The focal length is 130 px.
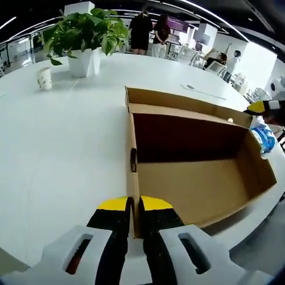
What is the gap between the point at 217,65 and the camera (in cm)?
208.1

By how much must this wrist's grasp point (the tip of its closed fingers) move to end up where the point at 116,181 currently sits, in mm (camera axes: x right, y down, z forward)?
(-33, 15, 71)

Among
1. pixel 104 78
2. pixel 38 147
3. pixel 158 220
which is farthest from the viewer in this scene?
pixel 104 78

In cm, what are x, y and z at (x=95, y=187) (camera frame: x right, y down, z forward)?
(-7.5, 7.3, 18.1)

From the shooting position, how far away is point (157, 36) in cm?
196.8

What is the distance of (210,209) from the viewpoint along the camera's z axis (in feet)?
0.557

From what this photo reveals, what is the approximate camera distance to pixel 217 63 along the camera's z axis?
204.6 cm

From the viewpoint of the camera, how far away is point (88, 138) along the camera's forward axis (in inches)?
9.45

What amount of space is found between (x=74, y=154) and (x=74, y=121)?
0.097 m

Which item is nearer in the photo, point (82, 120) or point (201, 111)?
point (82, 120)

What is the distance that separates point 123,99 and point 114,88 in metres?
0.076

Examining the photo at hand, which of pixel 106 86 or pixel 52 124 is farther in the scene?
pixel 106 86

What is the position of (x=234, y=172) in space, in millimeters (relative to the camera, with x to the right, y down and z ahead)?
(219, 71, 231)

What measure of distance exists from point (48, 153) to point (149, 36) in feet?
9.698

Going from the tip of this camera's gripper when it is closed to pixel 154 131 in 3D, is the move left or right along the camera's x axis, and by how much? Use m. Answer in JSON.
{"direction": "right", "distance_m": 0.027}

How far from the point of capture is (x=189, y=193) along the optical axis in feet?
0.607

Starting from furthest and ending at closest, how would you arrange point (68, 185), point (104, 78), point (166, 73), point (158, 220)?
point (166, 73) → point (104, 78) → point (68, 185) → point (158, 220)

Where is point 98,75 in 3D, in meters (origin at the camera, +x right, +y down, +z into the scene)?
(-0.182, -0.283, 0.453)

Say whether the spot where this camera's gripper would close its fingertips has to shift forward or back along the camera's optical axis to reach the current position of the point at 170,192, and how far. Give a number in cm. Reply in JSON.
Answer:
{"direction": "forward", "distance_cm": 5.9}

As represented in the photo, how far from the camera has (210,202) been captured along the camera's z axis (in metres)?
0.179

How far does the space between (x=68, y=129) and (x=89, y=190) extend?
154 mm

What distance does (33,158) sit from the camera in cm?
18.2

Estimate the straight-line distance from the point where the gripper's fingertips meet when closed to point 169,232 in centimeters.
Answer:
7.1

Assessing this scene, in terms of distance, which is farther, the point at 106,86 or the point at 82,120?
the point at 106,86

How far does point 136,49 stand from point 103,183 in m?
2.860

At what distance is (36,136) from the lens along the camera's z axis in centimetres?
21.5

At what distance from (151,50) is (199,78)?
2288 millimetres
